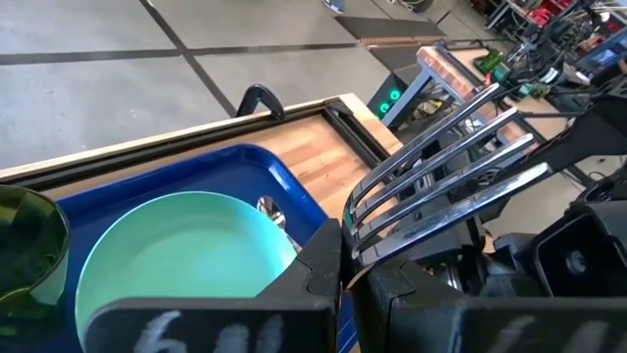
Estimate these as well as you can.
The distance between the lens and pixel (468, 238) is 16.3 centimeters.
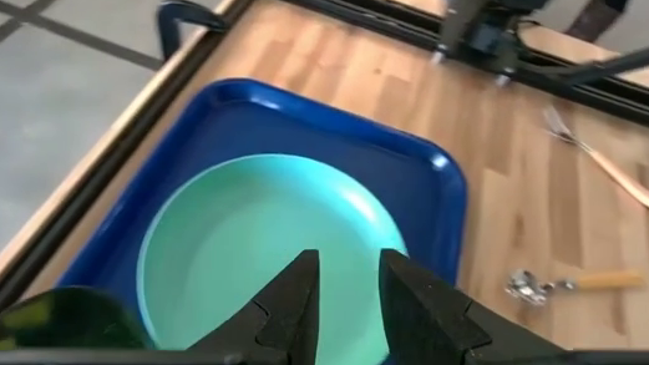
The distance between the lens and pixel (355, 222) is 44.4 centimeters.
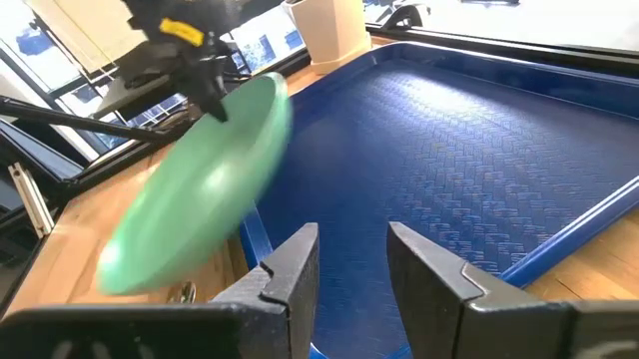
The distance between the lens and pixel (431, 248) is 8.4 centimeters.
